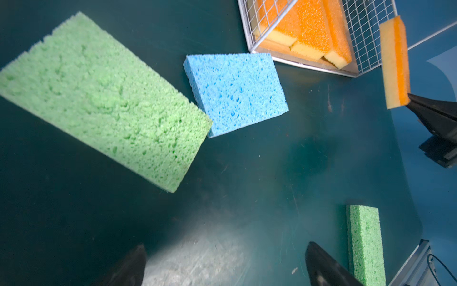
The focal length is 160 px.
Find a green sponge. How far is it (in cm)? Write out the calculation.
Pixel: (104, 99)
Edge pixels: (82, 141), (132, 53)
Size in the image = sqrt((132 - 82)^2 + (141 - 53)^2) = 101 px
Actual size: about 6.9 cm
Depth = focal length * actual size / size in the image = 160 * 6.9 / 101 = 10.9 cm
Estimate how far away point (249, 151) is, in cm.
18.4
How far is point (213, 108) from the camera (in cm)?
15.1
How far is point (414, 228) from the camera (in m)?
0.41
